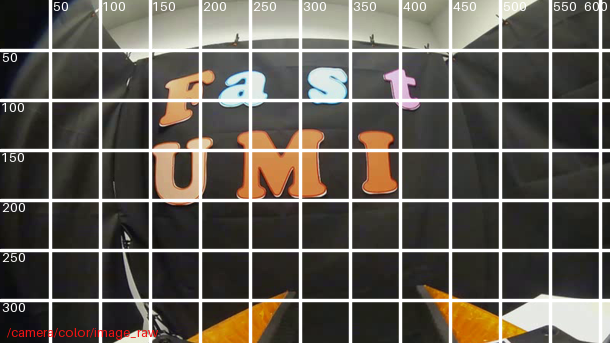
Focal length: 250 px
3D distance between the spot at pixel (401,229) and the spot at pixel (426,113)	71.9 centimetres
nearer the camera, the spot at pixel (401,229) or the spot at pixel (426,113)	The spot at pixel (401,229)
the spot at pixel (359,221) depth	103.8 centimetres
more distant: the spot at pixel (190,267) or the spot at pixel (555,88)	The spot at pixel (190,267)
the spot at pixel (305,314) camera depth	96.5 centimetres
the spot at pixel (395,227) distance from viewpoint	102.8 centimetres
